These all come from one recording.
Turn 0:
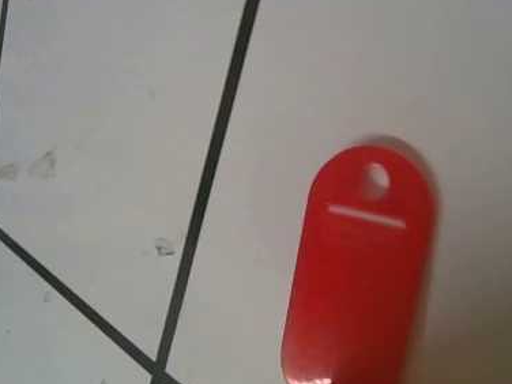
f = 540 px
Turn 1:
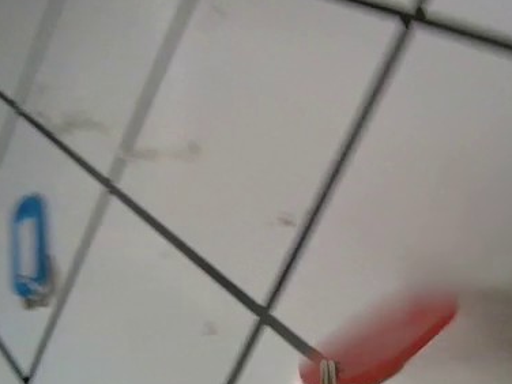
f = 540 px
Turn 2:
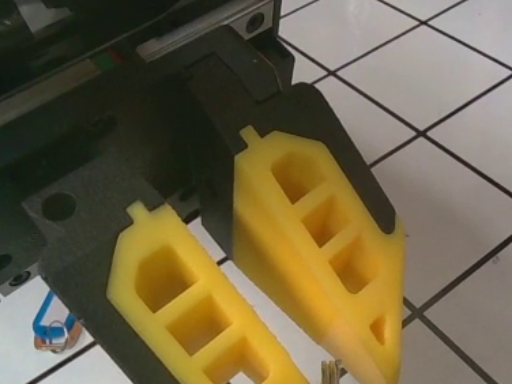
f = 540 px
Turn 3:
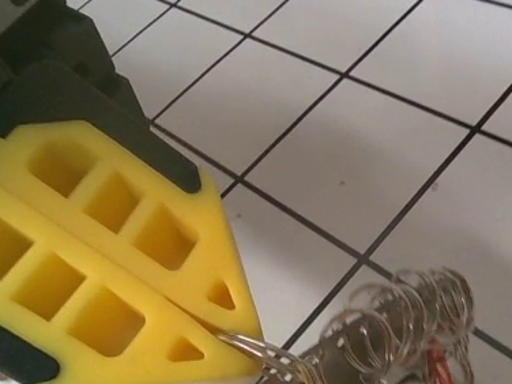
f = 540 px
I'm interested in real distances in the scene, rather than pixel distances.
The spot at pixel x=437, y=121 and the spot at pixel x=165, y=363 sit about 251 mm from each other.
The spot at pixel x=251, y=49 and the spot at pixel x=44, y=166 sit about 319 mm from each other.
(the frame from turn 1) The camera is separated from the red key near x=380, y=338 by 142 mm.
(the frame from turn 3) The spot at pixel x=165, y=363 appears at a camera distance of 98 mm.
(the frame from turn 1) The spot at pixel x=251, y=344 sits 171 mm from the camera.
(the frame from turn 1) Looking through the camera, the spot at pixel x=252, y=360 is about 169 mm away.
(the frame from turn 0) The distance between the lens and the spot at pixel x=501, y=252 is 78 mm.
